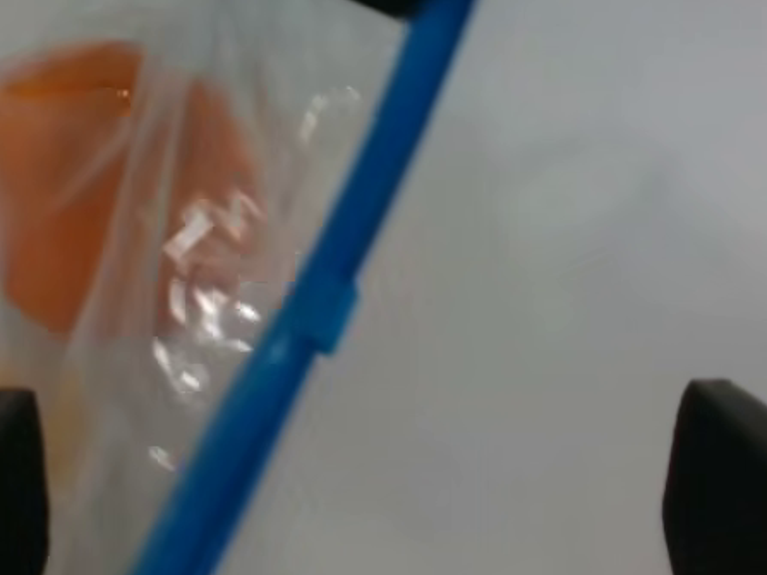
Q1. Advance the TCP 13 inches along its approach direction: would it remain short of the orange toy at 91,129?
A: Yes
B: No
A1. B

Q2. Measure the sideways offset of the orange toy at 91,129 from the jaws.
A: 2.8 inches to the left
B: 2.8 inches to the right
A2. A

